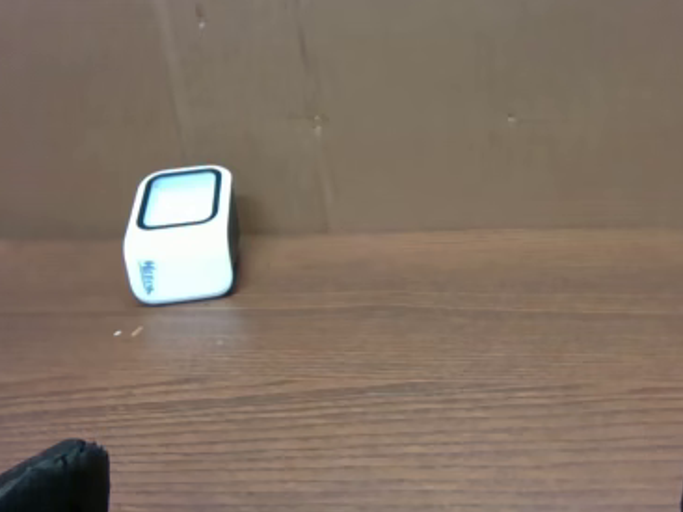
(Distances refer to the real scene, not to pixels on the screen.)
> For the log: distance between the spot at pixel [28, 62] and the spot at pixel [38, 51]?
1.8 cm
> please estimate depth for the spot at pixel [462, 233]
61.8 cm
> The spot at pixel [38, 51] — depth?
65.3 cm
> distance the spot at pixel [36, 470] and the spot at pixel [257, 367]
36.9 cm
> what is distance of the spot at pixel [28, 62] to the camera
66.1 cm
